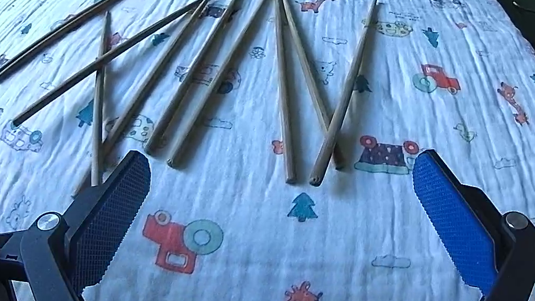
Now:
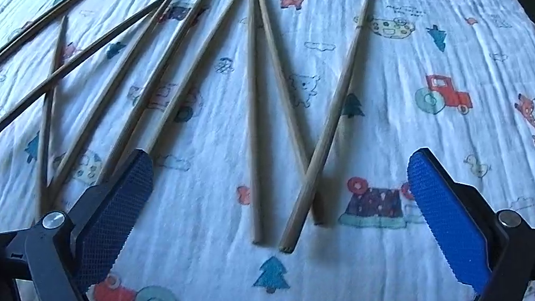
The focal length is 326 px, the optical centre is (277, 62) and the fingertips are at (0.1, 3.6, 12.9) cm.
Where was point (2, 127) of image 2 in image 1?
[50, 100]
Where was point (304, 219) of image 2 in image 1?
[326, 165]
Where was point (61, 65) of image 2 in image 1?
[109, 50]
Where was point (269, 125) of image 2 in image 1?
[296, 96]
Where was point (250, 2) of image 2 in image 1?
[276, 5]
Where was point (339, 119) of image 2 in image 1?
[352, 93]
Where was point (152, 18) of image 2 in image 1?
[193, 15]
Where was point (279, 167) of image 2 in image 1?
[305, 126]
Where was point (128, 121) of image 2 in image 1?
[177, 93]
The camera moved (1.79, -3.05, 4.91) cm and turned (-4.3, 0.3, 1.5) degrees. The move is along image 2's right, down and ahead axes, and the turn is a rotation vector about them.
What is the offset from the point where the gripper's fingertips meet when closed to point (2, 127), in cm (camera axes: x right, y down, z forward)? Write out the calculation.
In image 1: (50, 100)
Lens distortion: too large to triangulate
Depth by eye ~ 16.4 cm
Right of the camera ~ -19.3 cm
Down from the camera ~ 4.5 cm
From the fingertips = (right, down, depth) - fingertips = (-19.3, 4.5, 16.4) - (0.1, 3.6, 12.9) = (-19.4, 0.9, 3.5) cm
Between the fingers? no
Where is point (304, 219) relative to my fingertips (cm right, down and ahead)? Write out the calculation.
In image 1: (326, 165)
Lens distortion: too large to triangulate
Depth by eye ~ 14.0 cm
Right of the camera ~ 1.2 cm
Down from the camera ~ 7.4 cm
From the fingertips = (right, down, depth) - fingertips = (1.2, 7.4, 14.0) - (0.1, 3.6, 12.9) = (1.1, 3.8, 1.1) cm
Between the fingers? no
